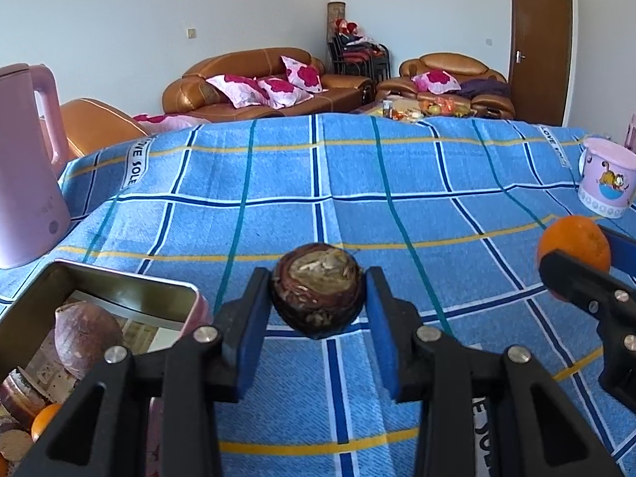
Operator: To grasp the dark brown wrinkled fruit at [319, 286], what opening width is needed in inches? Answer in JSON.
Robot: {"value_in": 1.4}
Operator: What is the true 3D distance from the blue plaid cloth at [450, 204] to the dark brown wrinkled fruit at [319, 286] in inches? Answer in JSON.
Robot: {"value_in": 10.0}
